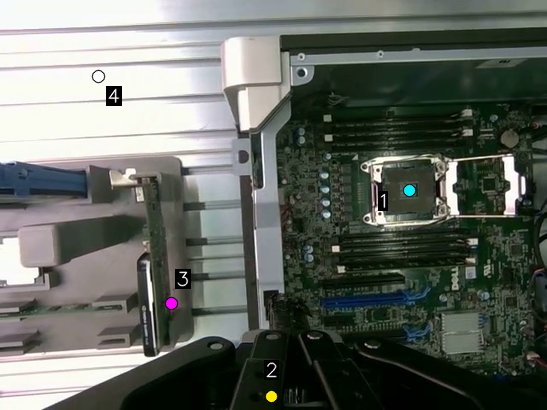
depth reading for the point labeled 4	368 millimetres
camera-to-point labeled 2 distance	75 millimetres
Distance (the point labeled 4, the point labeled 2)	398 millimetres
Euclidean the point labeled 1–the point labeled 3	287 millimetres
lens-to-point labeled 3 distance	371 millimetres
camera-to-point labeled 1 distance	361 millimetres
